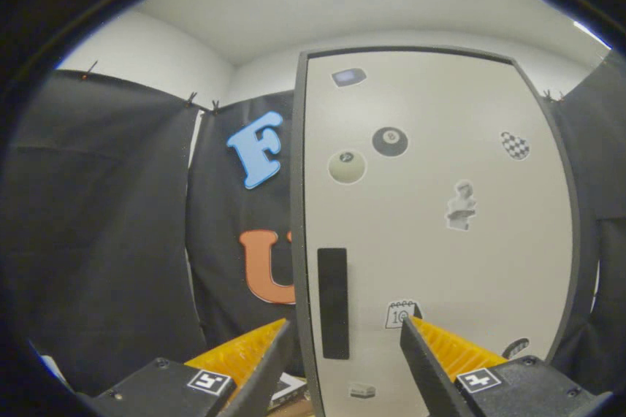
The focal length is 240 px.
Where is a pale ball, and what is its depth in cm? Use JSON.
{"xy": [346, 166], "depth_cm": 27.2}
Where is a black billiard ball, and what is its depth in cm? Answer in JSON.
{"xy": [391, 142], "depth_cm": 26.1}
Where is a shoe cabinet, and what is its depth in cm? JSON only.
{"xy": [443, 247], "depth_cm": 25.0}
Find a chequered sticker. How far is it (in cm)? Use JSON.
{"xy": [516, 145], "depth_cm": 22.6}
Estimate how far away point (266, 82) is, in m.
1.23
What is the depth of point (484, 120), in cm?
23.4
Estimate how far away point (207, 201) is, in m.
1.00
